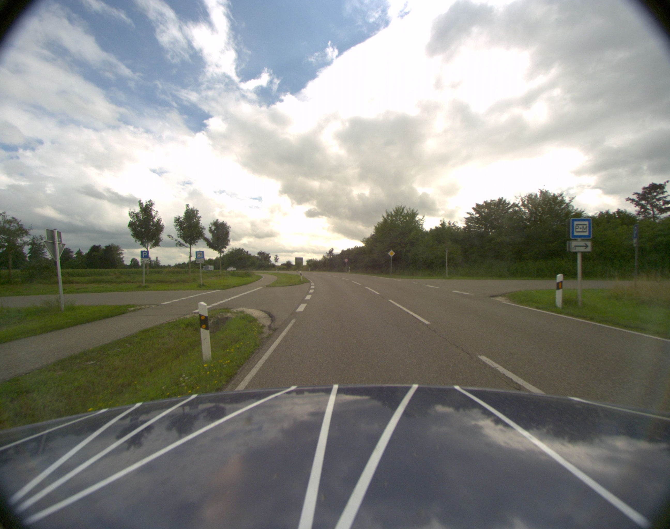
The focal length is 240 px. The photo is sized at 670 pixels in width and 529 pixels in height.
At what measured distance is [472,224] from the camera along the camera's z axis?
26657 millimetres

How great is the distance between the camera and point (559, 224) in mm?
20891

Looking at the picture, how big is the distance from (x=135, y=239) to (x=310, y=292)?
747 inches

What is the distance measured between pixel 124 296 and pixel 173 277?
8.27m

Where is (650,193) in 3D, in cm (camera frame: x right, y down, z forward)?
(3040, -716, 2275)

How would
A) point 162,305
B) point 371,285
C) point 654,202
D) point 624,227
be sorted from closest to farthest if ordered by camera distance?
point 162,305
point 371,285
point 624,227
point 654,202

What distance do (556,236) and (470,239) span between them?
748 cm

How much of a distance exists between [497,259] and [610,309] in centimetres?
2027

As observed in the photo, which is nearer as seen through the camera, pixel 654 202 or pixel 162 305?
pixel 162 305

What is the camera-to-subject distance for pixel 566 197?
69.3 ft

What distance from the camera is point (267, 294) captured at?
14.7m

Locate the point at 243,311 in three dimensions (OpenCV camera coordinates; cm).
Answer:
(-371, 178, 936)

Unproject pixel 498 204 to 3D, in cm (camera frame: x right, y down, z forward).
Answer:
(1776, -689, 2574)

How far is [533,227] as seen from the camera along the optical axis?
20.8m

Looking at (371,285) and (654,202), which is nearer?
(371,285)

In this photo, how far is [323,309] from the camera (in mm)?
9051

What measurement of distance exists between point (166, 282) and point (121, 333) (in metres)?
16.5

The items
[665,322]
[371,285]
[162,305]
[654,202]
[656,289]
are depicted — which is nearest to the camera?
[665,322]

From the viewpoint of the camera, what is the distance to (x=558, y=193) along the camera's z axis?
2055 cm

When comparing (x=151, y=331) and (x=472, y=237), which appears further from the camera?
(x=472, y=237)

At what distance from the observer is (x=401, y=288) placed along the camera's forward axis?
14.7 m

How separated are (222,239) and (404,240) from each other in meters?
22.9

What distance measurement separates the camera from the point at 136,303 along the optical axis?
12.1 m
